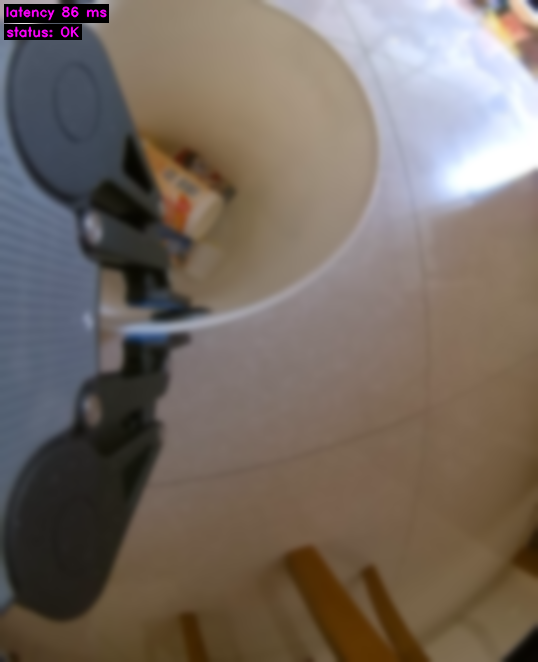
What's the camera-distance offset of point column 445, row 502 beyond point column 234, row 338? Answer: by 13 cm
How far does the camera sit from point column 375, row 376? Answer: Roughly 38 cm.
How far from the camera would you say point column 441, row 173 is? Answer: The depth is 39 cm.
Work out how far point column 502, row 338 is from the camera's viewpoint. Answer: Point column 502, row 338 sits about 45 cm away.
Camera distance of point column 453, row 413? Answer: 43 cm.
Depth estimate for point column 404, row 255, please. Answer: Approximately 38 cm.
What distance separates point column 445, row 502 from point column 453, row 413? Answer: Around 24 cm.
